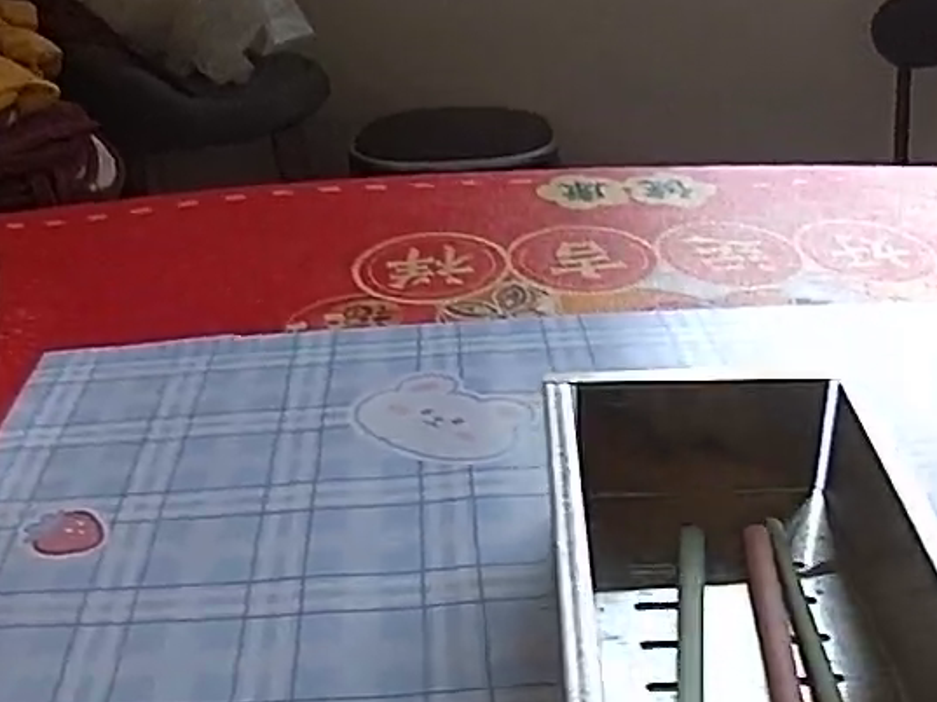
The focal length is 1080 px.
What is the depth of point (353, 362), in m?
0.416
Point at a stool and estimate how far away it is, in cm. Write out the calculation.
Position in the image: (466, 138)
Edge pixels: (352, 143), (553, 136)
Size in the image = √((553 − 352)² + (143 − 136)²) = 201 px
Actual size ≈ 22.5 cm
Depth = focal length × actual size ÷ size in the image = 1080 × 22.5 ÷ 201 = 120.9 cm
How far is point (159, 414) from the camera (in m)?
0.379
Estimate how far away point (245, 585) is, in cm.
29.8
